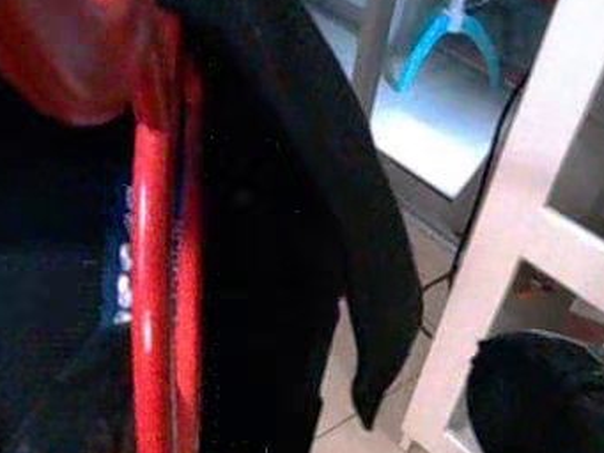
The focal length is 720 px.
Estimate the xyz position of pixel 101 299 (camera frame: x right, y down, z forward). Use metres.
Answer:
(-0.028, 0.010, 0.099)

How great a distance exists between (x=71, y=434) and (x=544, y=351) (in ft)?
0.19

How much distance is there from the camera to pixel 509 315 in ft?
2.53

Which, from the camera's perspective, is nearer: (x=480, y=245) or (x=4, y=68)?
(x=4, y=68)

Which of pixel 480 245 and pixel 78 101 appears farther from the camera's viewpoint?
pixel 480 245

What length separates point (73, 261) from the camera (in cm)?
11.0

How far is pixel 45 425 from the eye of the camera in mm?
68

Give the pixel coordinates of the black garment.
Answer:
(121, 255)

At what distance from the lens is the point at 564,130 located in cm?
63.9

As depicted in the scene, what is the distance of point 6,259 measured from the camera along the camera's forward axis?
110 mm

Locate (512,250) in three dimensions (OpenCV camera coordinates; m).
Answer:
(0.210, 0.025, 0.719)

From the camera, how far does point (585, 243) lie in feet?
2.17

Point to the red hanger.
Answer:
(154, 301)

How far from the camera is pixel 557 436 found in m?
0.08

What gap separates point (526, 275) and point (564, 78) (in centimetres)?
21.0

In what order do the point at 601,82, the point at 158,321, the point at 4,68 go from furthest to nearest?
1. the point at 601,82
2. the point at 158,321
3. the point at 4,68

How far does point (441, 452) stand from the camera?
891 mm

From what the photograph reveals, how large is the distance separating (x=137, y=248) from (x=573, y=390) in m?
0.05
